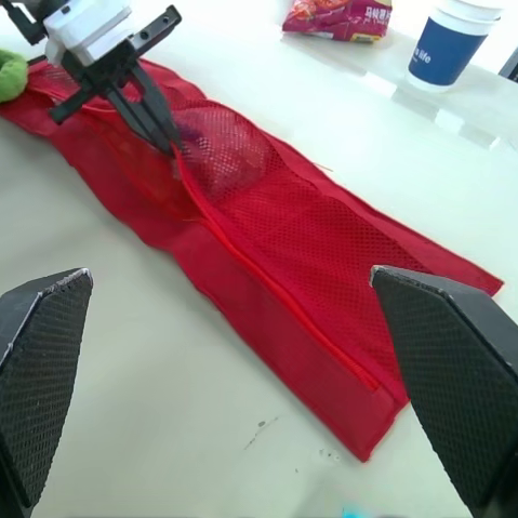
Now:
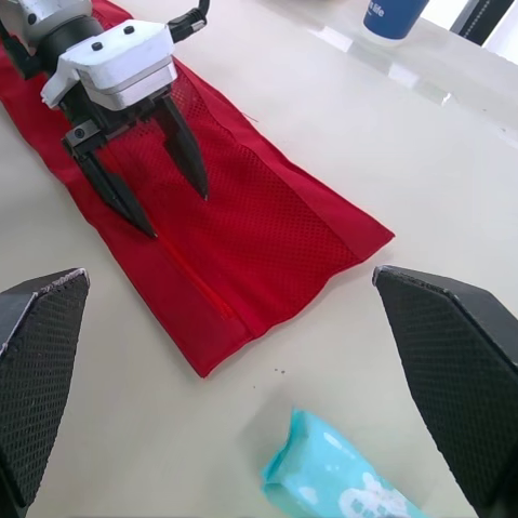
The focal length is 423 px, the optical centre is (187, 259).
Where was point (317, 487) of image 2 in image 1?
out of view
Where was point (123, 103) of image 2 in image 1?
moved
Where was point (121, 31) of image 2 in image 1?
moved
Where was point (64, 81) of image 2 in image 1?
moved
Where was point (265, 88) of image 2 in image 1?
[305, 133]
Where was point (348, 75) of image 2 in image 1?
[393, 120]
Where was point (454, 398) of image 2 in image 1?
on the gripper
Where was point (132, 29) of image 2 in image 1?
moved
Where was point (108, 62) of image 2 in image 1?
moved
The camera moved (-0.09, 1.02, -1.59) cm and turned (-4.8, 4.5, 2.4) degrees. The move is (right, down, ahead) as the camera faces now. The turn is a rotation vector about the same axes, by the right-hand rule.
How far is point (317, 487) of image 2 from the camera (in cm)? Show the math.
In image 1: out of view, so can't triangulate
Depth ≈ 19.9 cm
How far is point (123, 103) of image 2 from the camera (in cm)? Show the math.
In image 1: it moved, so can't triangulate
Depth ≈ 23.6 cm
